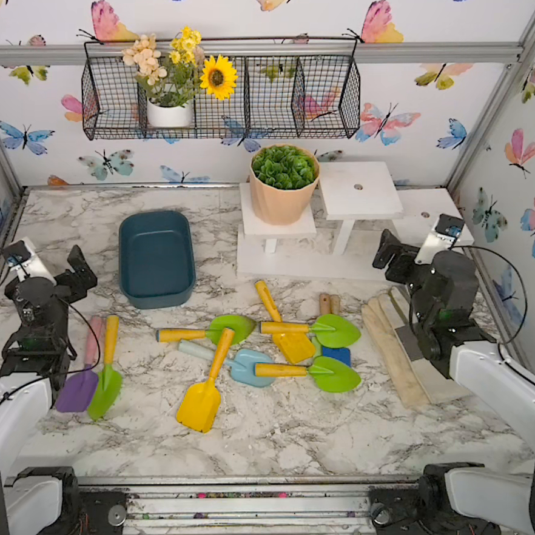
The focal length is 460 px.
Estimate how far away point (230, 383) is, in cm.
90.0
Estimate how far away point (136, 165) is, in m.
1.23
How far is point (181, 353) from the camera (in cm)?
92.5
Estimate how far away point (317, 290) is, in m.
1.04
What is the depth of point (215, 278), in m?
1.05
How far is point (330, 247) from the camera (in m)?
1.09
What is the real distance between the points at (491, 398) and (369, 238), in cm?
59.0
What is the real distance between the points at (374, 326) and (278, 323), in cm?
20.2
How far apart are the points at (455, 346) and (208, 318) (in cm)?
50.4
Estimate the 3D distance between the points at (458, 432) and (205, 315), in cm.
52.8
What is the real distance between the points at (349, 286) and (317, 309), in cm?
10.5
